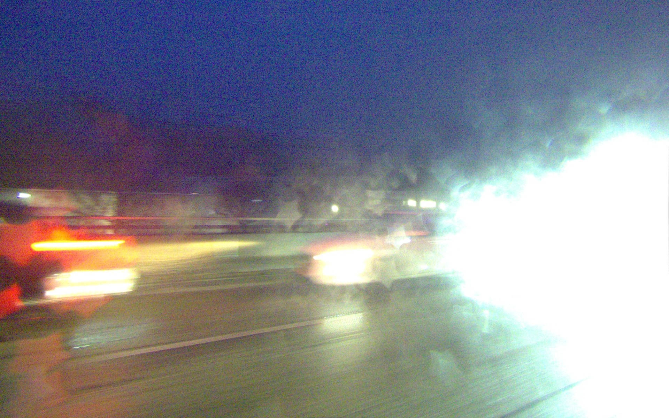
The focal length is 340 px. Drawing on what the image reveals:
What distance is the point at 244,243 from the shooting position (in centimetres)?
750

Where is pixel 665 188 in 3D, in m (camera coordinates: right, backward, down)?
(12.28, -12.82, -0.82)

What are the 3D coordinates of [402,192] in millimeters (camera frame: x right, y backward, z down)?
(13910, -72794, -3998)

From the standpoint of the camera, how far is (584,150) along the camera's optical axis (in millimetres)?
20879

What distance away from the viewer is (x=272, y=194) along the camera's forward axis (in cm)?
3563

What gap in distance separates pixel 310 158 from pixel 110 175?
761 inches

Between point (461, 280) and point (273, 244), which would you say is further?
point (273, 244)

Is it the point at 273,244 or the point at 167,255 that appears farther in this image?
the point at 273,244

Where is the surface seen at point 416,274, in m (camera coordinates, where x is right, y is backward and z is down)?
(1.54, -6.63, 1.17)

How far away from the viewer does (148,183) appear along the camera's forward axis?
110 ft

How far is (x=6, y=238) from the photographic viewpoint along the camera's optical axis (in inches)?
144

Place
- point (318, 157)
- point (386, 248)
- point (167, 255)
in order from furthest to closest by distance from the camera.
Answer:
point (318, 157) > point (167, 255) > point (386, 248)

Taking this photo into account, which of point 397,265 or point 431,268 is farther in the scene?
point 431,268

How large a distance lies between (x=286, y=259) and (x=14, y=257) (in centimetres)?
484

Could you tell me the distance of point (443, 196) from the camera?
226ft

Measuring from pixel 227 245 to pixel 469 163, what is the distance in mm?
26095

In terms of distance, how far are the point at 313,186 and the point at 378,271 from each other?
30.4m

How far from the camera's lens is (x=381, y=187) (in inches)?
2974

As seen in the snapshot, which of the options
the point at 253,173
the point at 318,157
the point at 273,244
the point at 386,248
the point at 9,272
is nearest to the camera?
the point at 9,272

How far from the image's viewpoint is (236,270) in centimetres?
728

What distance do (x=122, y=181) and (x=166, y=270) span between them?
101ft

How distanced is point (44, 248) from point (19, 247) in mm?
242

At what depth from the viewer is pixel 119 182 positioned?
3049 cm
